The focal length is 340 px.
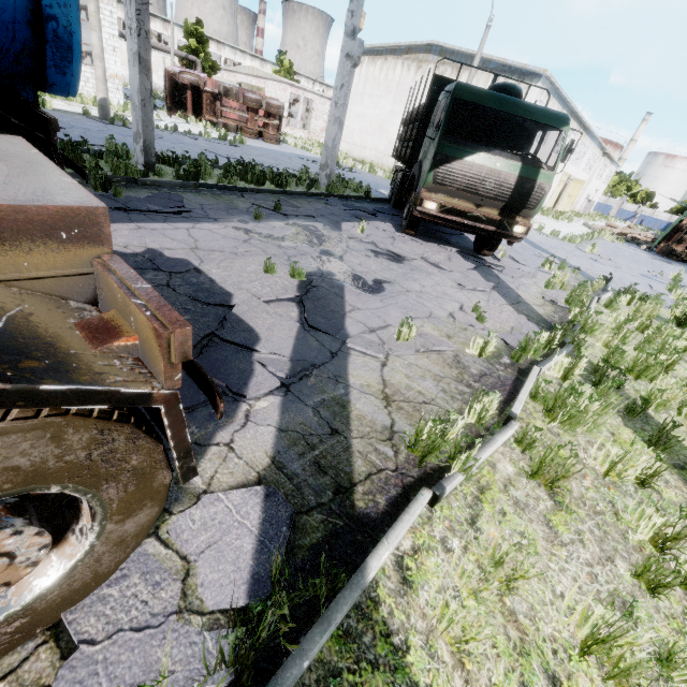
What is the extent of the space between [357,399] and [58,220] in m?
2.61

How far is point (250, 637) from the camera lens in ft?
5.09

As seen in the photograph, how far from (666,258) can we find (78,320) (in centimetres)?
3419

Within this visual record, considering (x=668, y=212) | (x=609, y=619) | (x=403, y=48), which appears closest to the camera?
(x=609, y=619)

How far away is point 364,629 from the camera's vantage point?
5.98 ft

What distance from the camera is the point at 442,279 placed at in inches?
292

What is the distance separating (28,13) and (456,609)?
6702 mm

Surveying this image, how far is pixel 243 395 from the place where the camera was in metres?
3.03

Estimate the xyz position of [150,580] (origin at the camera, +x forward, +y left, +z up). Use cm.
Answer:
(177, 99, -122)

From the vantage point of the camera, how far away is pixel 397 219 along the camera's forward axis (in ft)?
40.0

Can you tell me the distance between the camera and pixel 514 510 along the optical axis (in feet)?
8.89

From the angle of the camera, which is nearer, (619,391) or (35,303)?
(35,303)

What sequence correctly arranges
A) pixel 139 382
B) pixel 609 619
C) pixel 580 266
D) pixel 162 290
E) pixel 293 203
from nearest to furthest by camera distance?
1. pixel 139 382
2. pixel 609 619
3. pixel 162 290
4. pixel 293 203
5. pixel 580 266

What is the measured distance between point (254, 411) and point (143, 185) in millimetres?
7739

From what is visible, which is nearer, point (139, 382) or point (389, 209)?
point (139, 382)

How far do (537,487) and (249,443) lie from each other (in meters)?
2.47

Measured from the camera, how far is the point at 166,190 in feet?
26.8

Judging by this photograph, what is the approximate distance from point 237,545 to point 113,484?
89 centimetres

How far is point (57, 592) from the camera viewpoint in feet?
4.78

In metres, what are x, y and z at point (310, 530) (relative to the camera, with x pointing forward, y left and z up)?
(2.19, 0.21, -1.20)

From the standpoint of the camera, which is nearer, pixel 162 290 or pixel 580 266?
pixel 162 290

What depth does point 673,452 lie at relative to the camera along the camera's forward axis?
393cm

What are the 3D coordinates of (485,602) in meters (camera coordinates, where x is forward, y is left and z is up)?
(2.01, -0.83, -1.52)
